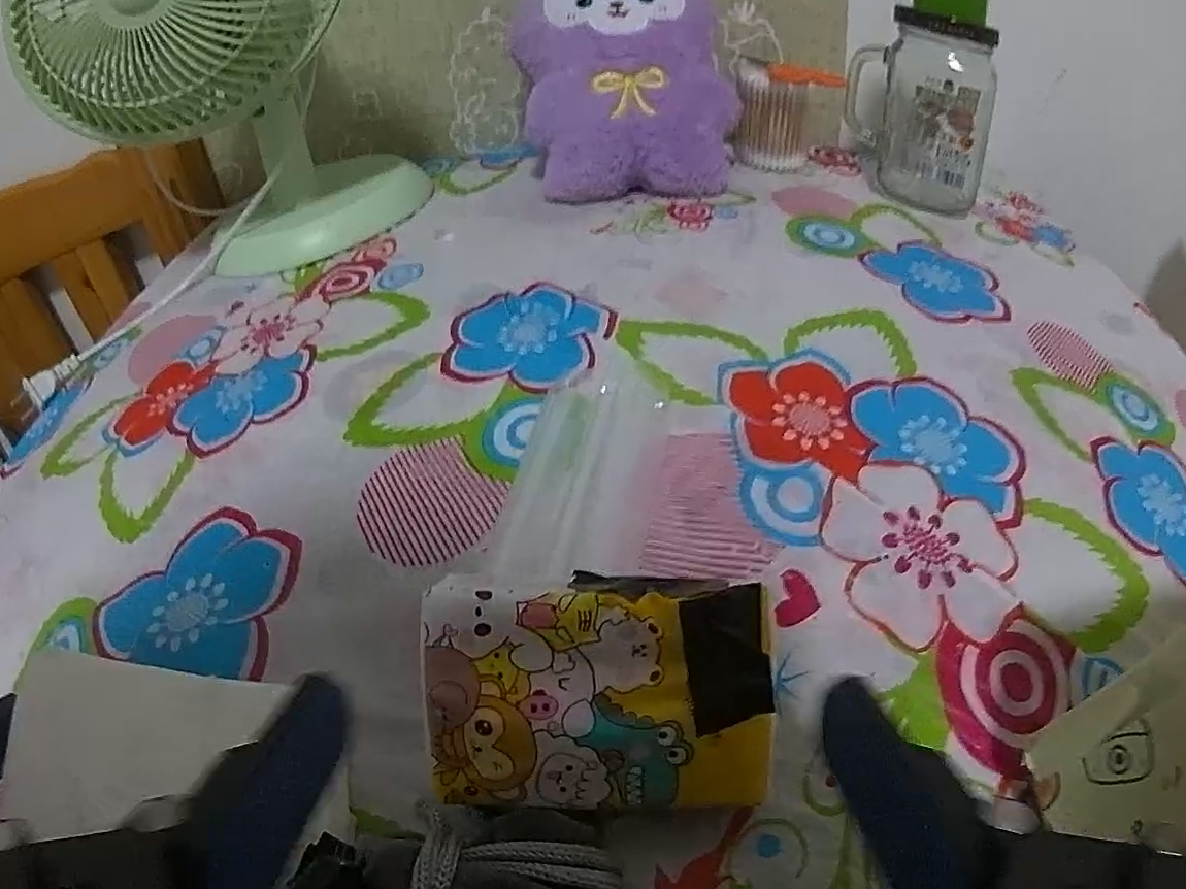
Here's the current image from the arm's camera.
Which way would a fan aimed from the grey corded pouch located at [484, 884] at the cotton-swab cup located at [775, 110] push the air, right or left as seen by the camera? right
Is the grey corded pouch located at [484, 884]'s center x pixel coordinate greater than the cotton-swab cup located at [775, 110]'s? no
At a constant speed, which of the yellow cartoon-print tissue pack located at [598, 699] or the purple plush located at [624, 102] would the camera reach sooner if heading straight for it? the yellow cartoon-print tissue pack
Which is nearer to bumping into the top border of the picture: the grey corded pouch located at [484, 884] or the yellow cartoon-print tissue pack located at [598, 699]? the yellow cartoon-print tissue pack
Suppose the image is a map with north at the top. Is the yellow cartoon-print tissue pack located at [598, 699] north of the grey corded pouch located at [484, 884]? yes
